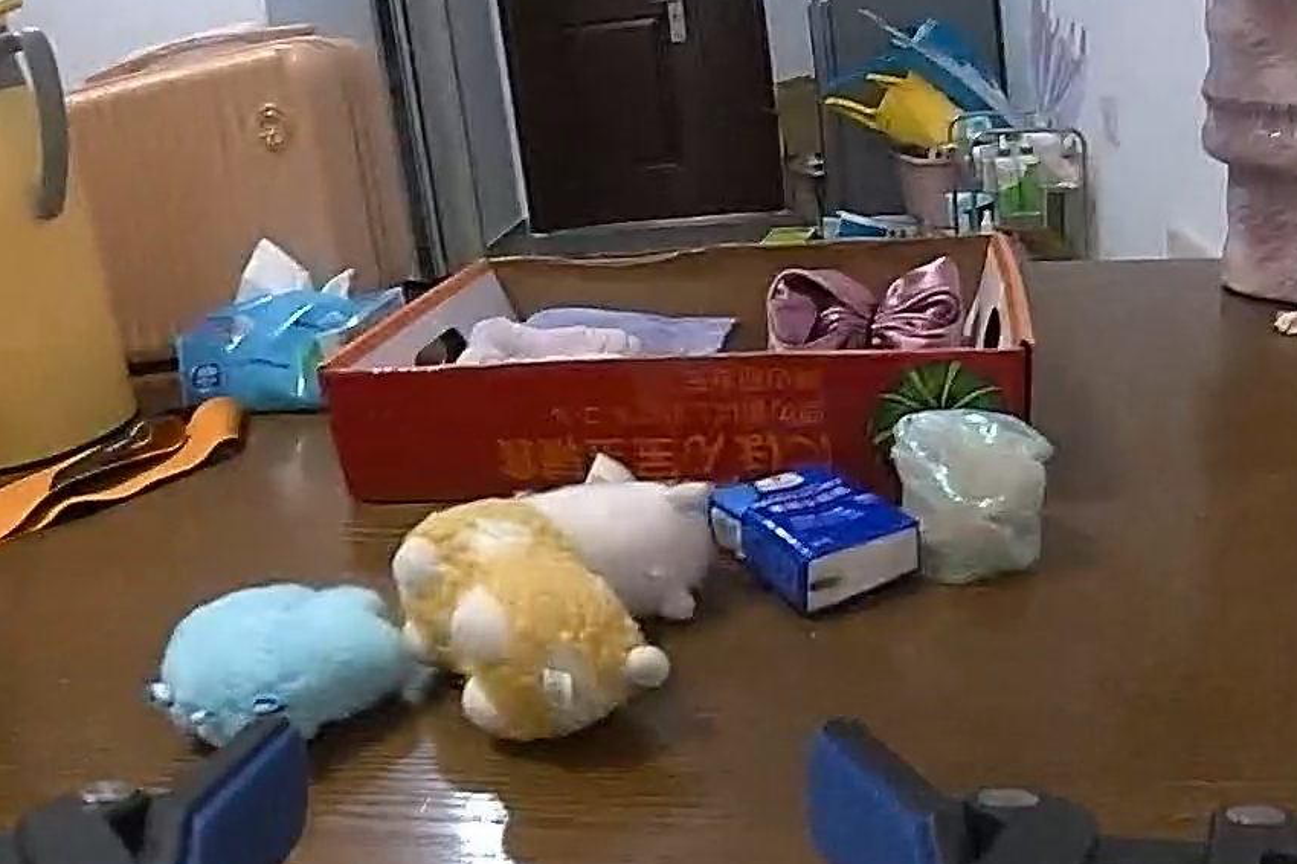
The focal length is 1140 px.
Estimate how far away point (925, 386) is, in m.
0.445
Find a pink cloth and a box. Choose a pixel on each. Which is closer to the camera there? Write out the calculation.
Pink cloth: at (817, 312), depth ≈ 61.3 cm
Box: at (418, 428), depth ≈ 52.5 cm
Comparison: 52.5 < 61.3
Closer: box
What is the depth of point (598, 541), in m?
0.393
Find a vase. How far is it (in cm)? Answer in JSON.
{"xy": [1291, 112], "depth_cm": 59.9}
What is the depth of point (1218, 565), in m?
0.383
